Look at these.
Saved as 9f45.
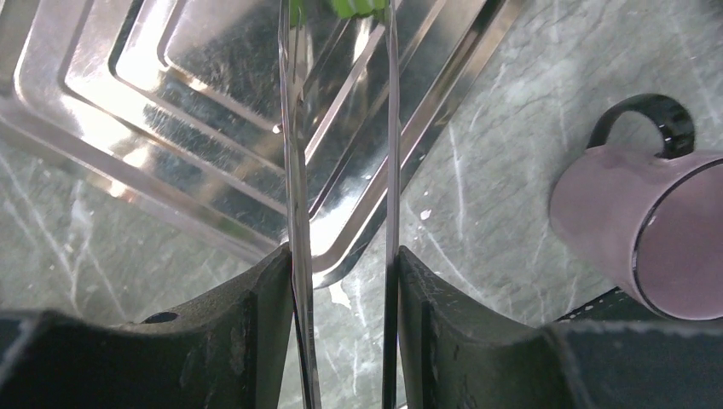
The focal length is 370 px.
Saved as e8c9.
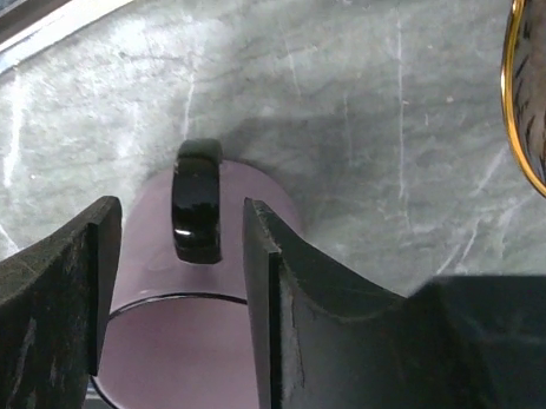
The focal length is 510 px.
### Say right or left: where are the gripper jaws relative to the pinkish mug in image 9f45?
left

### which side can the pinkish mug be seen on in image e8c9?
left

